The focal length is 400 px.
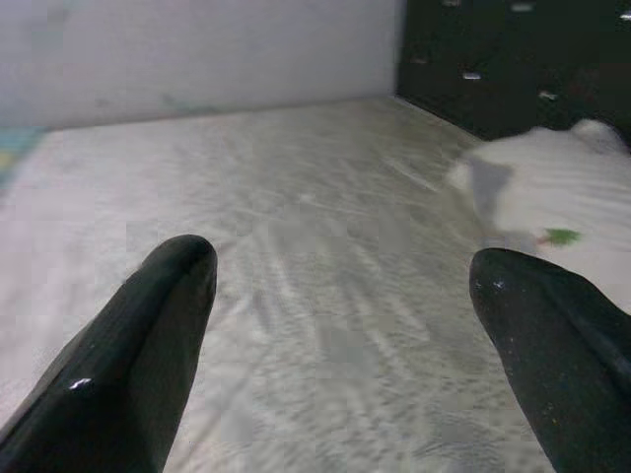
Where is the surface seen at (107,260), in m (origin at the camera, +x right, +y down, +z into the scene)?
(-0.358, 0.041, 0.673)

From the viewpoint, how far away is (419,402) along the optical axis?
0.459 metres

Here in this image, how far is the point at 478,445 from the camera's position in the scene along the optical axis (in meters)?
0.417

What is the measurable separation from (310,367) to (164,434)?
1.451ft

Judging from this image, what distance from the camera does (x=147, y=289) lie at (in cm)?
7.3

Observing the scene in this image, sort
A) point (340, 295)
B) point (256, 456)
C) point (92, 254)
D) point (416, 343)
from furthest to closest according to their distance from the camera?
point (92, 254) > point (340, 295) > point (416, 343) > point (256, 456)

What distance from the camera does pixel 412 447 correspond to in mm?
415

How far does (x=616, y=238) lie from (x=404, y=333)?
0.945 ft

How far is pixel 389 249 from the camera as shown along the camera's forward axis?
709 mm

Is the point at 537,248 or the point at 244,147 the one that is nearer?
the point at 537,248

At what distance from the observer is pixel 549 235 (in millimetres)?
542

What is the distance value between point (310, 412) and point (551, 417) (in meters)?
0.412

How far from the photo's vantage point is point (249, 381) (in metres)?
0.480

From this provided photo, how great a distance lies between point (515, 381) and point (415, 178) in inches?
35.31

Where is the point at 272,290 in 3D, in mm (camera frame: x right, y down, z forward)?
(-73, 82, 614)

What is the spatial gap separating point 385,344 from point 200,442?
25.0cm

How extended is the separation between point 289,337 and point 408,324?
0.166m

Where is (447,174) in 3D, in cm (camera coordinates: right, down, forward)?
(30.4, -14.8, 96.4)

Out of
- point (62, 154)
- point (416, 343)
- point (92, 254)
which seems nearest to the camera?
point (416, 343)

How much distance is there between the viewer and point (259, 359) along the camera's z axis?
0.508 m

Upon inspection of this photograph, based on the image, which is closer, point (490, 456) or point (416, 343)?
point (490, 456)

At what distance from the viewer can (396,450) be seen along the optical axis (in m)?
0.412
